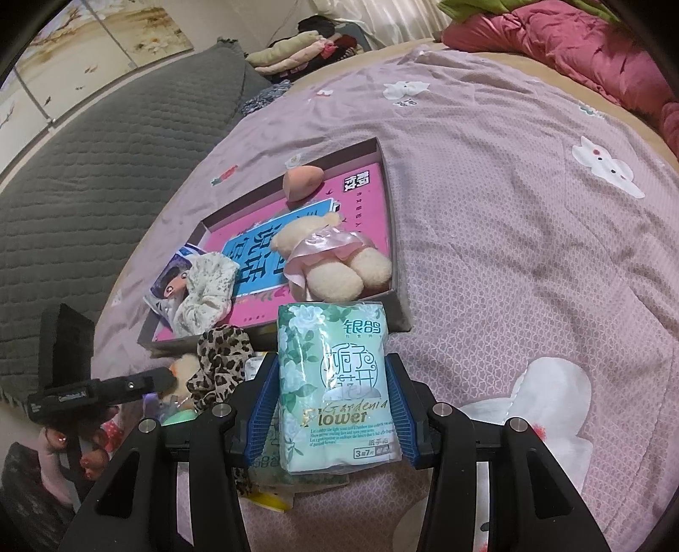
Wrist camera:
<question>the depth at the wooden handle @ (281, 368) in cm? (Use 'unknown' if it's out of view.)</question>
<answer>unknown</answer>
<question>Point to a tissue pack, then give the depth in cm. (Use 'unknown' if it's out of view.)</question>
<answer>(335, 382), 10.0 cm</answer>
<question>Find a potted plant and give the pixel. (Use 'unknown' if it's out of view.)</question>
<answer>unknown</answer>
